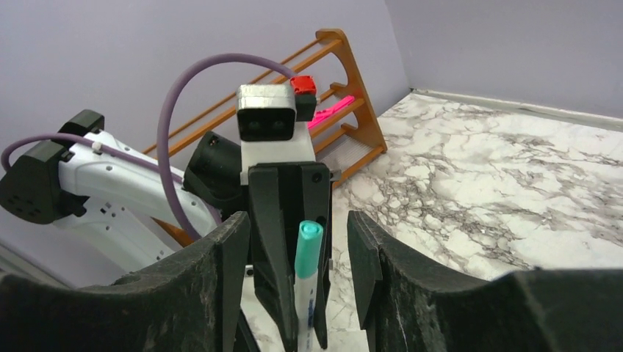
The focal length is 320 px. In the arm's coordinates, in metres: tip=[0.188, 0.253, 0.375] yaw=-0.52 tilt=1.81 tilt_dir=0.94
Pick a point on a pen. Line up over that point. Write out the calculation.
Pen: at (310, 229)
Spot straight below the gripper: (309, 234)
Offset right in the picture ≈ 0.001 m
Offset up in the picture ≈ 0.003 m
Picture right, in the arm's axes = (cos(yaw), sin(yaw)) = (cos(-0.52), sin(-0.52)) = (0.868, -0.497)
Picture up, in the arm's axes = (-sin(yaw), cos(yaw)) = (0.497, 0.868)
Move = offset right × picture right + offset up × picture up = 0.001 × (0.868, -0.497) + 0.003 × (0.497, 0.868) = (0.002, 0.002) m
Goal = tip + move = (0.188, 0.253) + (0.002, 0.002) = (0.190, 0.255) m
Distance to move = √(0.002² + 0.002²) = 0.003 m
Lined up before the move (within 0.02 m)? 0.003 < 0.02, so yes
